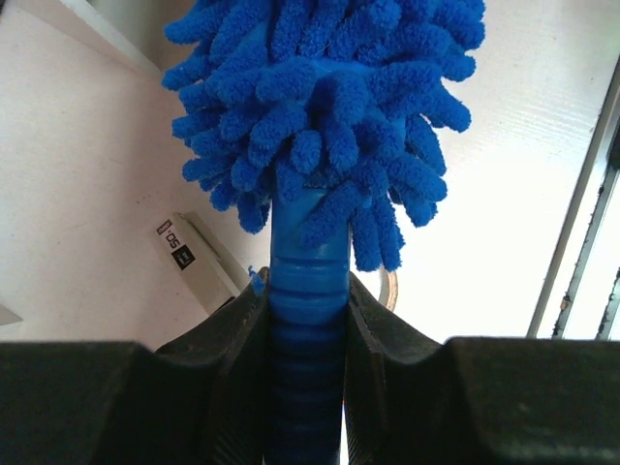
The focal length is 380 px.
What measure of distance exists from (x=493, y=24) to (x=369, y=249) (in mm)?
276

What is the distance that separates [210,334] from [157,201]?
259mm

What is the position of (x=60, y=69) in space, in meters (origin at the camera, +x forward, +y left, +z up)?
(0.332, 0.220, 0.143)

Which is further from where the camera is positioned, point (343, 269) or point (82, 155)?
point (82, 155)

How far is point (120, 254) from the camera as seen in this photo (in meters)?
0.318

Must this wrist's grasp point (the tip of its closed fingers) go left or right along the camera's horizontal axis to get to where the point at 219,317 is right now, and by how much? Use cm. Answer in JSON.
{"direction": "left", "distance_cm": 2.1}

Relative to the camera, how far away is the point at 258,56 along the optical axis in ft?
0.344

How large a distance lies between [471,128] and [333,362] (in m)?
0.244

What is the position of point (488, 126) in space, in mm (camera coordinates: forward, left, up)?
(291, -137, 81)

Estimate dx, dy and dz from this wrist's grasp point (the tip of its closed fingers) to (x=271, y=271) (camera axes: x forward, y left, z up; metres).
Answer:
(-0.031, 0.010, 0.006)

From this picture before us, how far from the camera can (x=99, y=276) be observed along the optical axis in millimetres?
319

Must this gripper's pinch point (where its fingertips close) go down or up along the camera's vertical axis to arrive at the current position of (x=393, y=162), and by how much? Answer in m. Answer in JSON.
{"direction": "up", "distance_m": 0.037}

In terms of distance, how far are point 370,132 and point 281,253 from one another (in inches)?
1.71

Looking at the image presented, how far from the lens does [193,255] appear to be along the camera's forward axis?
0.269 meters

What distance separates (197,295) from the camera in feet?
0.857

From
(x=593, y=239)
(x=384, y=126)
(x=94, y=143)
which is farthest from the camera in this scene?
(x=94, y=143)

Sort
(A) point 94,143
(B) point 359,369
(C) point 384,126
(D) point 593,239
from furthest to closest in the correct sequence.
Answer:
(A) point 94,143 > (D) point 593,239 > (C) point 384,126 > (B) point 359,369

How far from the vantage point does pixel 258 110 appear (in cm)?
10.4

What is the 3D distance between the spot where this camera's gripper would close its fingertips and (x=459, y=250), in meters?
0.181

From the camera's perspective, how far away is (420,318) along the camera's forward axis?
0.290m

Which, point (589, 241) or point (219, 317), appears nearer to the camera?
point (219, 317)

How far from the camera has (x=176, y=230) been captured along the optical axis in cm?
27.7

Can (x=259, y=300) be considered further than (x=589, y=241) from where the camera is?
No

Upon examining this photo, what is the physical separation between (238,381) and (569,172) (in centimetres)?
30.6

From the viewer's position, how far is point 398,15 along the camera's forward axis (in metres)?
0.098

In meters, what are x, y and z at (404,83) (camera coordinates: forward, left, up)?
(0.100, -0.025, 0.039)
